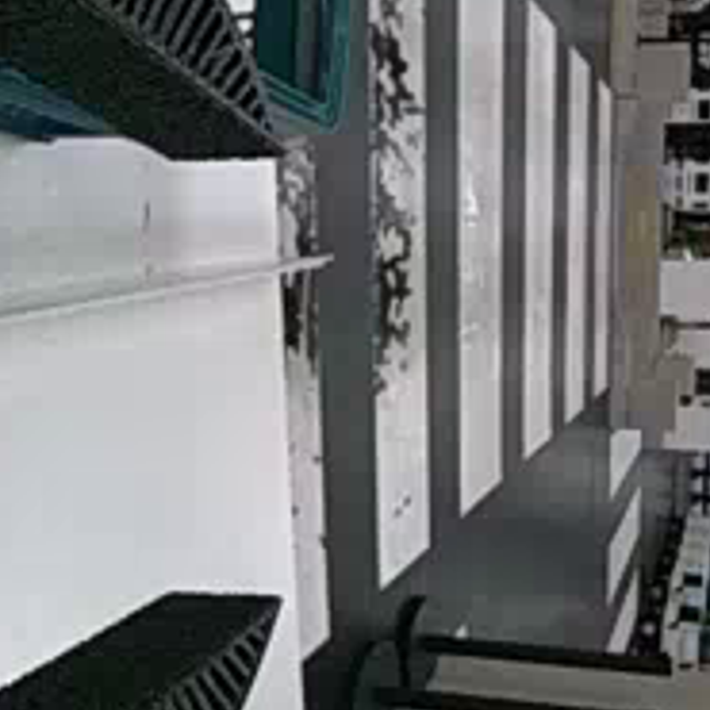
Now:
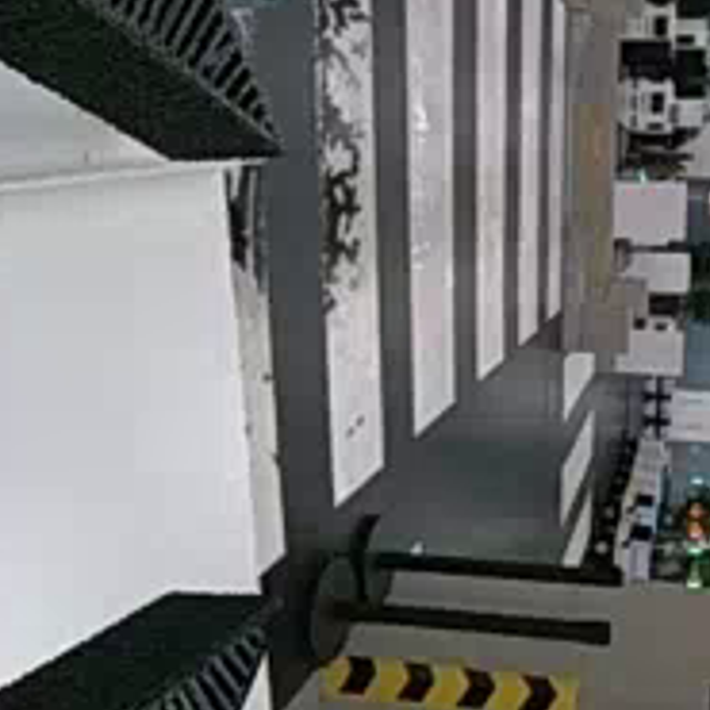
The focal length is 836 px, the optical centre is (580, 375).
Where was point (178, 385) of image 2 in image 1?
[228, 489]
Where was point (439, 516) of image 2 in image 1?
[484, 596]
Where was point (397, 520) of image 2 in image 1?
[442, 601]
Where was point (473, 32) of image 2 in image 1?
[523, 120]
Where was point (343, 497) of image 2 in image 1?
[389, 578]
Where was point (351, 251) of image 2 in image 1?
[401, 333]
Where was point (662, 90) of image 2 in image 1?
[706, 170]
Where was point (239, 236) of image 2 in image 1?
[294, 320]
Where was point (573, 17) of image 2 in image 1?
[619, 103]
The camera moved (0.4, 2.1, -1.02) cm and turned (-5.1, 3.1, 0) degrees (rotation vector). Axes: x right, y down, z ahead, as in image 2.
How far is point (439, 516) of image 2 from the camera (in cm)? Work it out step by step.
Same point in image 1: (484, 596)
Lens distortion: small
Without the rotation = (484, 596) rotated by (5.1, -3.1, 0) degrees = (440, 519)
Parallax in y = 519 - 516 = 3 px, too small to triangulate
Depth ≈ 370.4 cm
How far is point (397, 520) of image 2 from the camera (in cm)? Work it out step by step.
Same point in image 1: (442, 601)
Lens distortion: small
Without the rotation = (442, 601) rotated by (5.1, -3.1, 0) degrees = (398, 525)
Parallax in y = 525 - 520 = 5 px, too small to triangulate
Depth ≈ 318.7 cm
